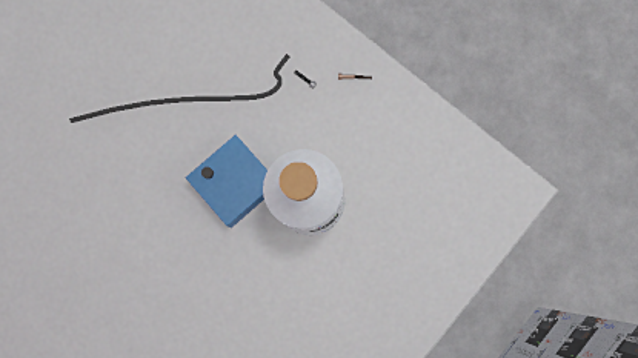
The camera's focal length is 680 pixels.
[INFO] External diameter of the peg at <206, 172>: 1.1 centimetres
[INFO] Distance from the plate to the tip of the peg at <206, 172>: 0.8 centimetres
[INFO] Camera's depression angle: 81 deg
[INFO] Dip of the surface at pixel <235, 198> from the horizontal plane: 0 deg
